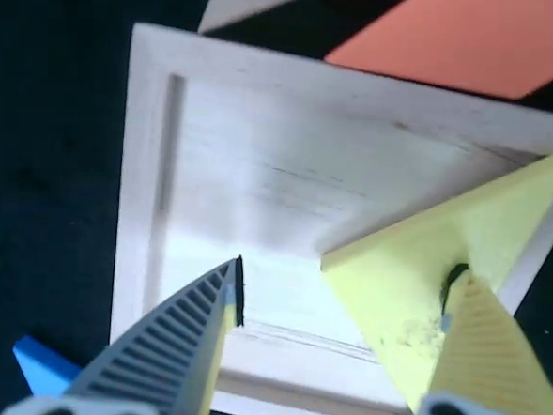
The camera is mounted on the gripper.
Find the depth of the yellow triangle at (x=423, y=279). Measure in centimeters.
12.4 cm
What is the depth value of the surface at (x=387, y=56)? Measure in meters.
0.108 m
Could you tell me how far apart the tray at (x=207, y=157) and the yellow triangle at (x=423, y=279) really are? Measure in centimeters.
7.1 cm
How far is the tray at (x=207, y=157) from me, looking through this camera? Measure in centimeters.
12.0 cm
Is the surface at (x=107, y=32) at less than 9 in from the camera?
yes
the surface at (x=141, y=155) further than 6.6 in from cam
no
